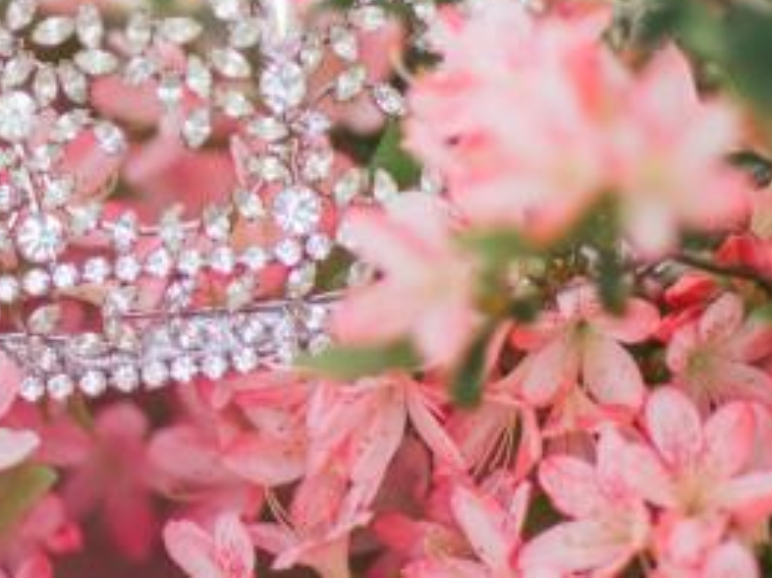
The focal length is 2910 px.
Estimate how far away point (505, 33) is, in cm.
38.4
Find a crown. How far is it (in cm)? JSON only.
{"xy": [45, 151], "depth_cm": 45.3}
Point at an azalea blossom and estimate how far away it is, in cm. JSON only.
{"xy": [411, 278], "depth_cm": 38.3}
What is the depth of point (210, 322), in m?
0.45
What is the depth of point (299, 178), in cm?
44.9
